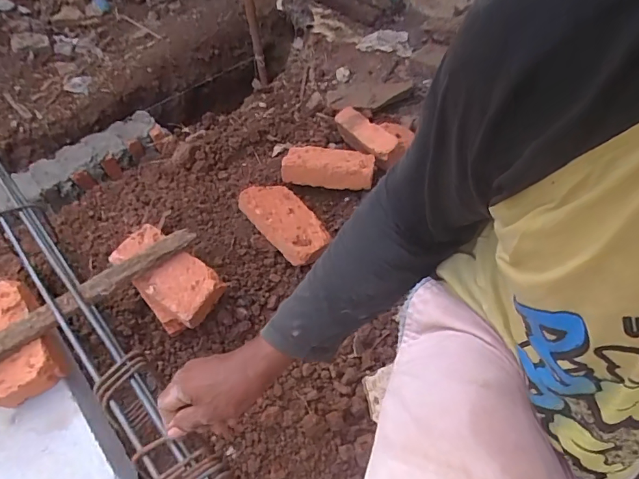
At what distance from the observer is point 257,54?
1.59 metres

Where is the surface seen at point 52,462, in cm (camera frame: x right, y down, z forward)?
(-32.0, 26.9, 54.2)

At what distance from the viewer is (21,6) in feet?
5.16

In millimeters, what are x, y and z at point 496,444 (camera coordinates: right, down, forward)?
(106, 122, 259)

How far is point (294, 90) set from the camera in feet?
4.13

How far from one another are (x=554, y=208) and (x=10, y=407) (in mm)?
655

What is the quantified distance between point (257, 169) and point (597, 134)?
696 millimetres

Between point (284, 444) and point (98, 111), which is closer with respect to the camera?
point (284, 444)

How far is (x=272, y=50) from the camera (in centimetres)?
156.5

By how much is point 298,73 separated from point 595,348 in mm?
1227

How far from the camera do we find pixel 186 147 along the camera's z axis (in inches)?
32.55

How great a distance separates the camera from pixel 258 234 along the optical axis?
0.74 metres

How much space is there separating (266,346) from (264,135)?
54.3cm

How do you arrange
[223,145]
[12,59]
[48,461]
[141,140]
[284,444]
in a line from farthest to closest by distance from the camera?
1. [12,59]
2. [141,140]
3. [223,145]
4. [284,444]
5. [48,461]

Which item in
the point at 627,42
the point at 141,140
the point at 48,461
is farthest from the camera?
the point at 141,140

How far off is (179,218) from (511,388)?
0.61 metres

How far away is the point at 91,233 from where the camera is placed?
835 millimetres

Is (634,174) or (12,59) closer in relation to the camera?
(634,174)

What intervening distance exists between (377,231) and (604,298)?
227mm

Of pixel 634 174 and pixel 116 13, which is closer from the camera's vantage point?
pixel 634 174

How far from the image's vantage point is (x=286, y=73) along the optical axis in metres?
1.32

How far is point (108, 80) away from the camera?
1439 mm

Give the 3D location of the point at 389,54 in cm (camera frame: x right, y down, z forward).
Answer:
(19.1, -50.3, 122.1)
